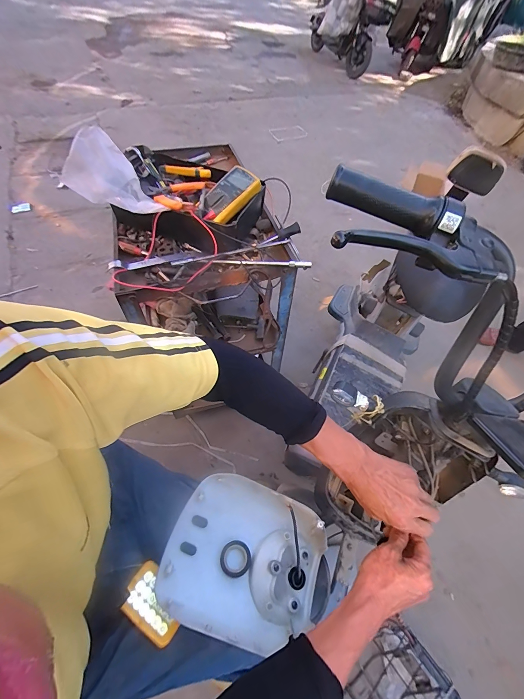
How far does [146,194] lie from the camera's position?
672 mm

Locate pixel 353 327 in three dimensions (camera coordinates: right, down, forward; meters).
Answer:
(0.344, -0.082, 1.125)

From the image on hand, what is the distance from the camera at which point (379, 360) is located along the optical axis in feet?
3.342

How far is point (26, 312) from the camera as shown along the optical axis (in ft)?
0.753

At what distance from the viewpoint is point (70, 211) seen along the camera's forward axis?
167.4cm

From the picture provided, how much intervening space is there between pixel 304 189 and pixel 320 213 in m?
0.237

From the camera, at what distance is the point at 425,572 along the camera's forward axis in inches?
15.41

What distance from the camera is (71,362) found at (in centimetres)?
24.3

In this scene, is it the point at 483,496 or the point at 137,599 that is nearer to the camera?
the point at 137,599

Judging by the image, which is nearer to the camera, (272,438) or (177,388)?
(177,388)

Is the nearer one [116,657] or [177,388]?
[177,388]

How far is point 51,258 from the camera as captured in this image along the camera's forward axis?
60.46 inches

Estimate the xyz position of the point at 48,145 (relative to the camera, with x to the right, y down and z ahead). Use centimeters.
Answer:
(-133.2, -127.0, 186.6)

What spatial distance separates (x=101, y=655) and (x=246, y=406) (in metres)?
0.420

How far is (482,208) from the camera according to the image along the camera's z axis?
2018mm

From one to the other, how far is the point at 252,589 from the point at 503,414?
0.462m

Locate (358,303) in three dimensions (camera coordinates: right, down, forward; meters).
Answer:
(0.406, -0.195, 1.262)

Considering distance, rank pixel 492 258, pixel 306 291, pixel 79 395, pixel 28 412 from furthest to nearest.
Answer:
1. pixel 306 291
2. pixel 492 258
3. pixel 79 395
4. pixel 28 412

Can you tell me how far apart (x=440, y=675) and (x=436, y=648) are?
219 mm

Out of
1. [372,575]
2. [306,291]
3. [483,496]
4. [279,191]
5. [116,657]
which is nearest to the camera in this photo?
[372,575]

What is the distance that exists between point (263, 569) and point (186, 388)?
361 mm

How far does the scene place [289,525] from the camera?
0.531 metres

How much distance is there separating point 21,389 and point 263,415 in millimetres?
300
